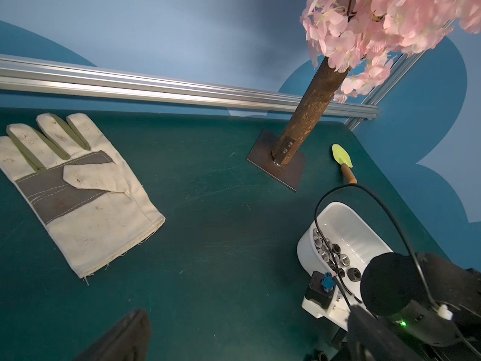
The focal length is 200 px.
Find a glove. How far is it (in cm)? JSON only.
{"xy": [75, 181], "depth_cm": 29.5}
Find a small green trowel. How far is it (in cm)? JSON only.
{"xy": [340, 154], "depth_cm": 60.9}
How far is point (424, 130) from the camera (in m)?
0.616
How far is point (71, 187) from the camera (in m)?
0.291
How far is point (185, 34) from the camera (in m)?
0.350
